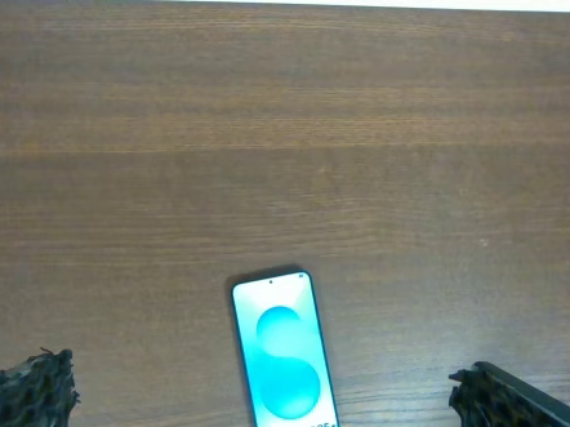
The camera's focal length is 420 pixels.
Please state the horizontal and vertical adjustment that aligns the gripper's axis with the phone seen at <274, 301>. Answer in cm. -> right 0.1 cm and down 15.3 cm
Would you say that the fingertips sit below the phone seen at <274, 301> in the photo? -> yes
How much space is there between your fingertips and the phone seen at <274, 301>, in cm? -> 29.0 cm
